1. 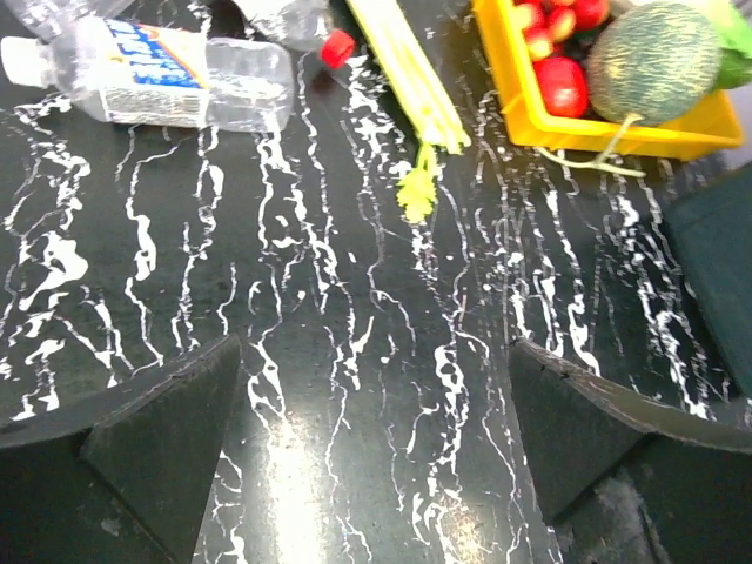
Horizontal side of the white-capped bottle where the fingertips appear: right
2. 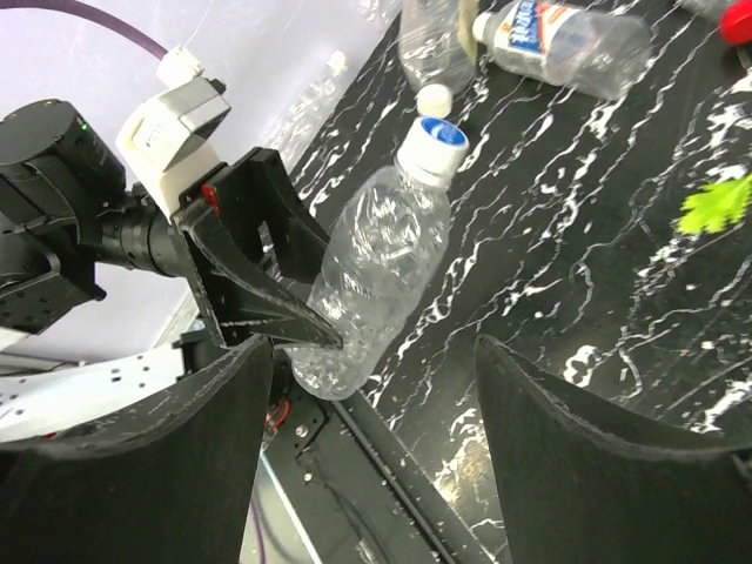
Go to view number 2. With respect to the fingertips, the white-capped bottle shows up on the right side of the frame.
